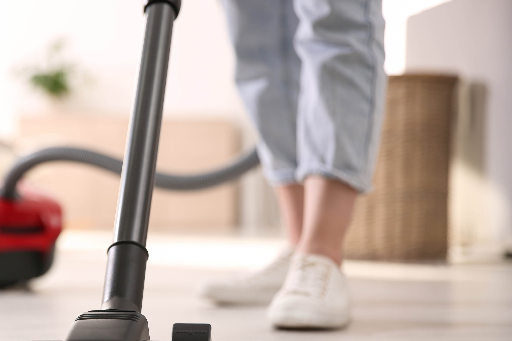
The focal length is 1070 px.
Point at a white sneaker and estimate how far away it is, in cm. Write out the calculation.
Position in the image: (252, 283)
Edges: (203, 296), (290, 263)
Size in pixels = √((290 - 203)² + (296 - 263)²) = 93 px
Real size ≈ 17.6 cm
Distance from the camera = focal length × real size / size in pixels = 1070 × 17.6 / 93 = 202.5 cm
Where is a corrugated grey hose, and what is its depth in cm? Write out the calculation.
Position in the image: (117, 167)
Edges: (11, 167), (258, 165)
Size in pixels = √((258 - 11)² + (167 - 165)²) = 247 px
Real size ≈ 52.1 cm
Distance from the camera = focal length × real size / size in pixels = 1070 × 52.1 / 247 = 225.7 cm
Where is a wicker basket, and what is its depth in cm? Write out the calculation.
Position in the image: (409, 175)
Edges: (391, 260), (429, 76)
Size in pixels = √((429 - 391)² + (260 - 76)²) = 188 px
Real size ≈ 54.2 cm
Distance from the camera = focal length × real size / size in pixels = 1070 × 54.2 / 188 = 308.5 cm
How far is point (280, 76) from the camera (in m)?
2.073
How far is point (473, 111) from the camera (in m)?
3.290
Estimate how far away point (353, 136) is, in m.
1.813
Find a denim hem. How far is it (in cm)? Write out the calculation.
Position in the image: (337, 176)
Edges: (298, 170), (372, 185)
Size in pixels = √((372 - 298)² + (185 - 170)²) = 76 px
Real size ≈ 12.7 cm
Distance from the camera = focal length × real size / size in pixels = 1070 × 12.7 / 76 = 178.8 cm
